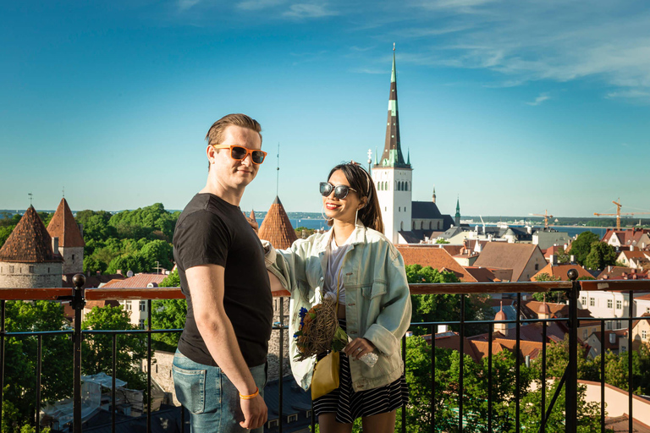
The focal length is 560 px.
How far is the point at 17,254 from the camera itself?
115ft

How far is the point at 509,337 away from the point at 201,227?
2816cm

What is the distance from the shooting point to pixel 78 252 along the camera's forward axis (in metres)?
44.1

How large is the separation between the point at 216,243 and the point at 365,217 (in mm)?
854

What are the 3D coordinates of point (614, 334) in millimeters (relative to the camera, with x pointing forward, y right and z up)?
(30828, 15924, -6486)

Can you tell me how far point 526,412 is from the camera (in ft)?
50.3

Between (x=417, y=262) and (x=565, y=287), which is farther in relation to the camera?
(x=417, y=262)

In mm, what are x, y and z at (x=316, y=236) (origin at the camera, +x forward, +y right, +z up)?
(2363, -37, -84)

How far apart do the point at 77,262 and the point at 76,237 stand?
2.00m

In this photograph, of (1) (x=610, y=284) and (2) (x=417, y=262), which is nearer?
(1) (x=610, y=284)

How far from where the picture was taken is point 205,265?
1607mm

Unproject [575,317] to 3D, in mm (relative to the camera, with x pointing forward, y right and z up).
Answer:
(3023, 1352, -545)

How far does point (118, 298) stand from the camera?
8.64 feet

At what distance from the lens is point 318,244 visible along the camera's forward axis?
7.69 ft

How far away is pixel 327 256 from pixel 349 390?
529mm

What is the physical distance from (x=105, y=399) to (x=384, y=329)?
77.2ft

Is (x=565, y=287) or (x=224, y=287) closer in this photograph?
(x=224, y=287)

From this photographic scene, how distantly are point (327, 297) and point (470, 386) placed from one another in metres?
14.3

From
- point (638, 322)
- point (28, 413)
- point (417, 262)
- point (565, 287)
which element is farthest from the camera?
point (417, 262)

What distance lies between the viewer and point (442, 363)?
17.8 meters

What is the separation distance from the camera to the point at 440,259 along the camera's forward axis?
53000 mm

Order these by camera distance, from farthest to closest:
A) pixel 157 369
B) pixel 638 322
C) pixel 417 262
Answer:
pixel 417 262 → pixel 638 322 → pixel 157 369

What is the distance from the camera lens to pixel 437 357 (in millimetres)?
18625
